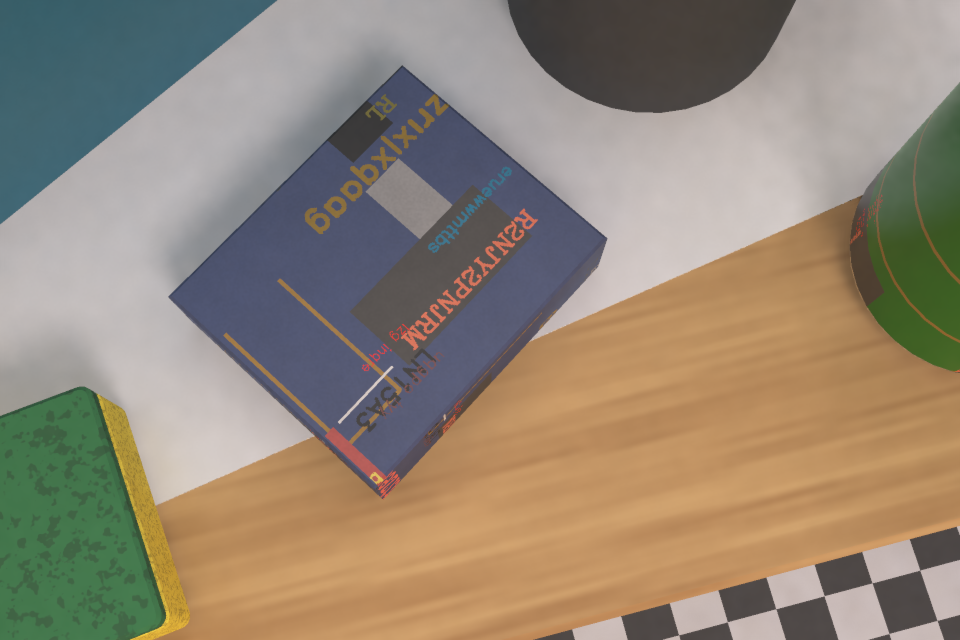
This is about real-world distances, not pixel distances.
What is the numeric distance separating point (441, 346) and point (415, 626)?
0.072 m

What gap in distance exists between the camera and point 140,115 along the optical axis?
1.079 feet

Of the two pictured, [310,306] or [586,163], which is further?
[586,163]

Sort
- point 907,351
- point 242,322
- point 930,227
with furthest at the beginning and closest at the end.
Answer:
point 907,351
point 242,322
point 930,227

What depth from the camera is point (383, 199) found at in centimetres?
29.5

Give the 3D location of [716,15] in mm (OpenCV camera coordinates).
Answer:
(56, -72, 277)

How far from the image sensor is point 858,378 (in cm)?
31.1

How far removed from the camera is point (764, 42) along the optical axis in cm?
31.1

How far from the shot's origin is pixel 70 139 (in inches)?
12.38

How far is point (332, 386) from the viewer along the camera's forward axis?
11.14 inches

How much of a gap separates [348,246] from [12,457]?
0.307 ft

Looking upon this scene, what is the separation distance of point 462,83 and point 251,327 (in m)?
0.096

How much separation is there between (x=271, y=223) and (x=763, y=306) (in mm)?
132

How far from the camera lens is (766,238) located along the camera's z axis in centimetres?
32.1

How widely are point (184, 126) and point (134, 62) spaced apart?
0.025 metres

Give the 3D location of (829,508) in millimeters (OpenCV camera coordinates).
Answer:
(90, 49, 303)

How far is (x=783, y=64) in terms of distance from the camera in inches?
13.09

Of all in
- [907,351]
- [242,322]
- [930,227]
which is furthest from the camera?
[907,351]

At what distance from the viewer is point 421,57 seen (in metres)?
0.333

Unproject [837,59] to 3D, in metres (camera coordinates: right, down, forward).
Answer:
(0.102, -0.074, 0.333)

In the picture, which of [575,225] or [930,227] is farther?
[575,225]

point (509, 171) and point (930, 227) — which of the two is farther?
point (509, 171)

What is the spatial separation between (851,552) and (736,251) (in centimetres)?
8.5
